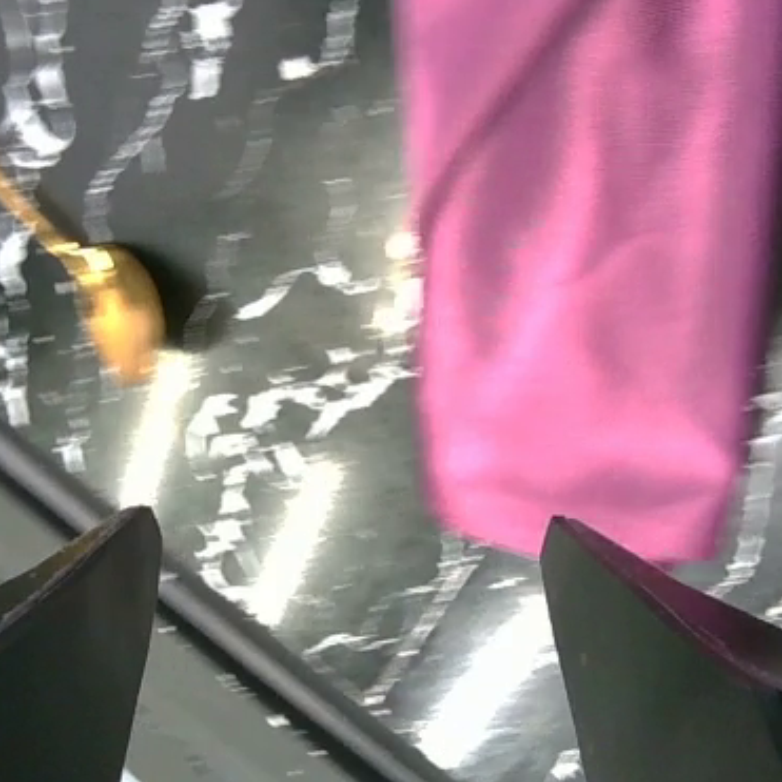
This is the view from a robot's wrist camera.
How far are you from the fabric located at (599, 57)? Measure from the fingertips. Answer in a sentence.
The gap between the jaw tips and the fabric located at (599, 57) is about 111 mm.
